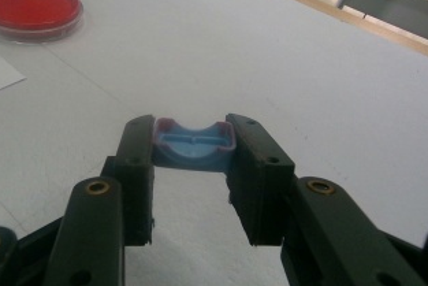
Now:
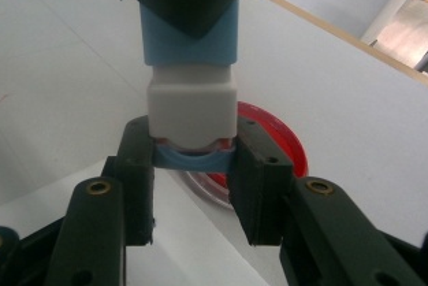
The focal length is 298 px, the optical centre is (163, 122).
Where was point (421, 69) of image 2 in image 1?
[342, 3]
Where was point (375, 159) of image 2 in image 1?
[160, 18]
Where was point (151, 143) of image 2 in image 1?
on the gripper
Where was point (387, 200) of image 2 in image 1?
[153, 38]
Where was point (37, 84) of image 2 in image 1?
out of view
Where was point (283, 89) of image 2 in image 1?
out of view
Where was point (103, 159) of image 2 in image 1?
out of view
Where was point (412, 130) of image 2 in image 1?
[209, 3]
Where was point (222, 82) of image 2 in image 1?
out of view
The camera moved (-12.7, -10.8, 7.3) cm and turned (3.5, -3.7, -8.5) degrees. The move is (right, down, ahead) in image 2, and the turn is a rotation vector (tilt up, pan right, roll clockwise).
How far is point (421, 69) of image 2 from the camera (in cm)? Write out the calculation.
In image 1: (342, 3)
Lens distortion: small
Without the rotation = (342, 3) rotated by (-3.5, 3.7, 8.5) degrees = (380, 48)
Shift in x = 380 - 421 = -41 px
Pixels from centre = 380 - 163 = 217 px
Depth = (focal length * move right - pixels from centre * move ahead) / shift = (298 * (-12.7) - 217 * 7.3) / (-41) = (-3784.6 - 1584.1) / (-41) = -5368.7 / (-41) = 130.9 cm
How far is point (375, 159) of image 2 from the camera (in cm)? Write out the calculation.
In image 1: (160, 18)
Lens distortion: small
Without the rotation = (160, 18) rotated by (-3.5, 3.7, 8.5) degrees = (193, 40)
Shift in x = 193 - 375 = -182 px
Pixels from centre = 193 - 163 = 30 px
Depth = (focal length * move right - pixels from centre * move ahead) / shift = (298 * (-12.7) - 30 * 7.3) / (-182) = (-3784.6 - 219) / (-182) = -4003.6 / (-182) = 22.0 cm
